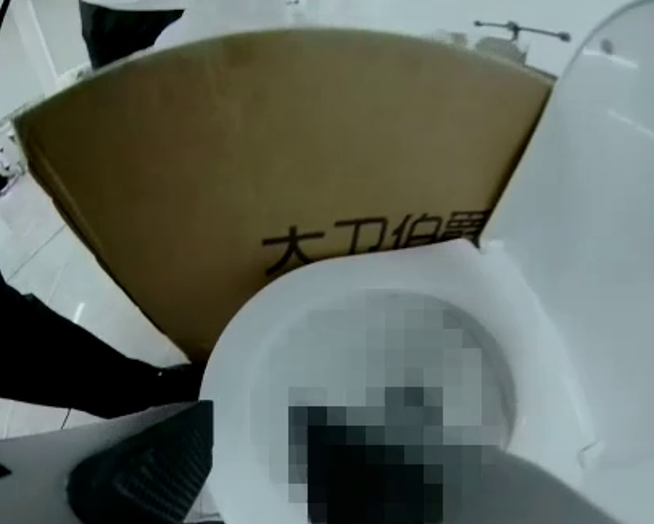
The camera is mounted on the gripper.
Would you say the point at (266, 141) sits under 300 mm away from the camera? Yes
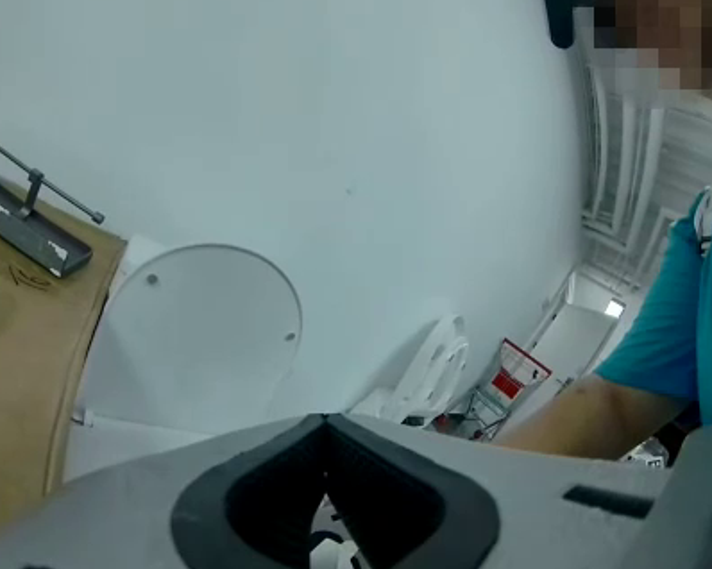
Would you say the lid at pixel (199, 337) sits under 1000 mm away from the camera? Yes
